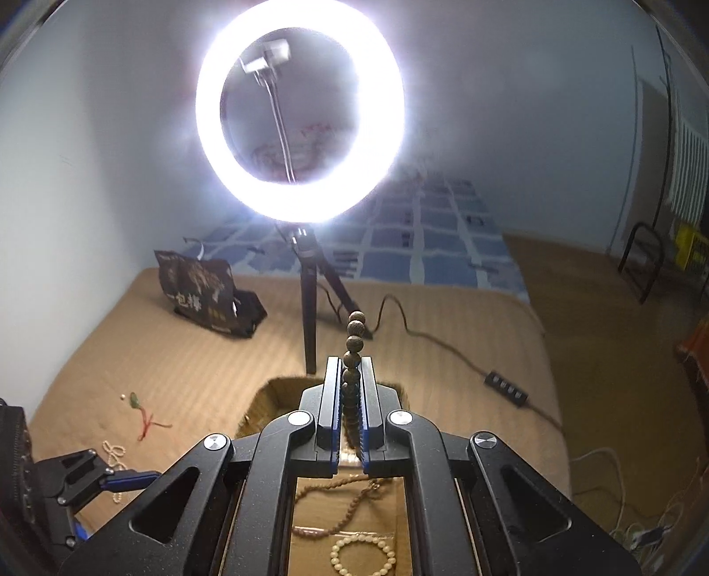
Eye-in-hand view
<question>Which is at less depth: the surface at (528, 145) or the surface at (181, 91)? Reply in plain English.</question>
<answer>The surface at (181, 91) sits closer.</answer>
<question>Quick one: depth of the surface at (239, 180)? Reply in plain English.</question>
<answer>The depth is 0.296 meters.</answer>
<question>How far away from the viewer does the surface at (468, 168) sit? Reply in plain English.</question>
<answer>Somewhere near 1.286 meters.</answer>
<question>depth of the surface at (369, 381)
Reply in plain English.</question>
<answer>The depth is 0.101 meters.</answer>
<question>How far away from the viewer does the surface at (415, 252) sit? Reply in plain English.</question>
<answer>Looks like 0.671 meters.</answer>
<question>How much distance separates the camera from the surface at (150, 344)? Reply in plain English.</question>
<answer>Depth: 0.436 meters.</answer>
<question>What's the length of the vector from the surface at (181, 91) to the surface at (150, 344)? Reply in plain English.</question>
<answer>It comes to 0.801 meters.</answer>
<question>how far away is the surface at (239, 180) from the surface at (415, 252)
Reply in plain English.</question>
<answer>I get 0.484 meters.</answer>
